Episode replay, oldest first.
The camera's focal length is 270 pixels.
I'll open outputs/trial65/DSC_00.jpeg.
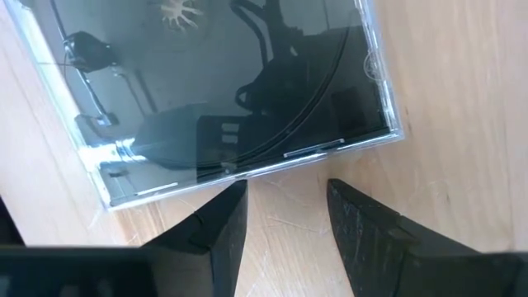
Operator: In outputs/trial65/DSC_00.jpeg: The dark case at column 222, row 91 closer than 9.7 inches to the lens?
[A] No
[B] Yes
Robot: [B]
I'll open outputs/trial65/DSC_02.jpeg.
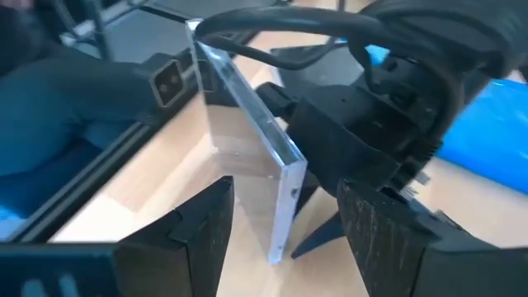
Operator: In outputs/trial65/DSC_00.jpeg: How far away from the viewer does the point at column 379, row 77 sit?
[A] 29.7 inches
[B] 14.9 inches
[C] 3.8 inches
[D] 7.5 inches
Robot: [C]
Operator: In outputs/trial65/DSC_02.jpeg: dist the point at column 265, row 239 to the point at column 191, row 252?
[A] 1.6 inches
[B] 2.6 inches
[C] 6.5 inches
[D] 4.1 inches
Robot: [C]
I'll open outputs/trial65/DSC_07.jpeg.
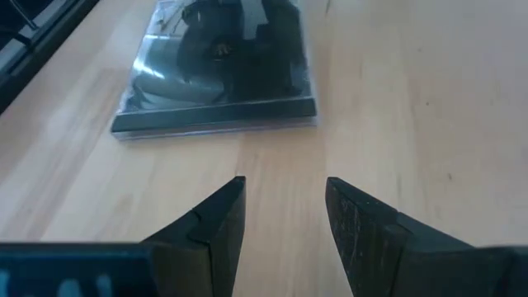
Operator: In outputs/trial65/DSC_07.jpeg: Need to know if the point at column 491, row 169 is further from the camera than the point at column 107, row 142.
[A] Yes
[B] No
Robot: [B]
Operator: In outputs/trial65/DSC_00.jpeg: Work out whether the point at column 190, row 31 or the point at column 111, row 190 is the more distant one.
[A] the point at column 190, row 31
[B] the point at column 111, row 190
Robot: [B]
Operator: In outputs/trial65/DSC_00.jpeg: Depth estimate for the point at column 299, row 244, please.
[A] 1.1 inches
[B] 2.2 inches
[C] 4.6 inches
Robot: [C]
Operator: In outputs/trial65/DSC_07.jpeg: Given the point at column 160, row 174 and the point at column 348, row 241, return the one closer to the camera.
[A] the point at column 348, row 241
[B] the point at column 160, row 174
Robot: [A]
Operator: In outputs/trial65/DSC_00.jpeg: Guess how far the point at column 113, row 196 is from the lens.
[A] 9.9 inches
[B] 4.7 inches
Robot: [B]
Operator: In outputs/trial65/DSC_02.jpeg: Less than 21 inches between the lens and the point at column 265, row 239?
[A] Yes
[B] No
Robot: [A]
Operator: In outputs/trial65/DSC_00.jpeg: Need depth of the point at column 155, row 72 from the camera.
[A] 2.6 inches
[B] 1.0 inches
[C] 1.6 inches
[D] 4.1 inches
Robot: [D]
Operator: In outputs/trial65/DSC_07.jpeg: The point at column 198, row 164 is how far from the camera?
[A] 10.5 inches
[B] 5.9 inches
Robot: [B]
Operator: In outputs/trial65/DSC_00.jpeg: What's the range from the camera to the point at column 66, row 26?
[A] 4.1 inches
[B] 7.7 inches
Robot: [A]
